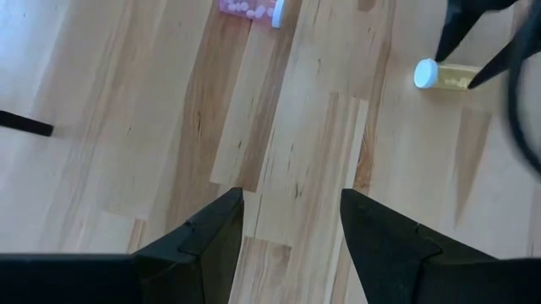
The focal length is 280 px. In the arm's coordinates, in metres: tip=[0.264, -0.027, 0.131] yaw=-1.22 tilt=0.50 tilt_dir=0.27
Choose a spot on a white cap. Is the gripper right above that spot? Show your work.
White cap: pixel (426, 73)
Spot straight below the gripper: (276, 198)
Error right in the picture ~ 0.144 m
Error up in the picture ~ 0.117 m
Picture right, in the arm's axes = (cos(yaw), sin(yaw)) = (cos(-1.22), sin(-1.22)) = (0.344, -0.939)
Picture up, in the arm's axes = (-sin(yaw), cos(yaw)) = (0.939, 0.344)
Move = error right * picture right + error up * picture up = 0.144 * (0.344, -0.939) + 0.117 * (0.939, 0.344) = (0.159, -0.095) m
Target = tip + move = (0.264, -0.027) + (0.159, -0.095) = (0.423, -0.122) m
Distance to move = sqrt(0.159**2 + (-0.095)**2) = 0.185 m
Lined up (within 0.02 m)? 0.185 >= 0.02, so no
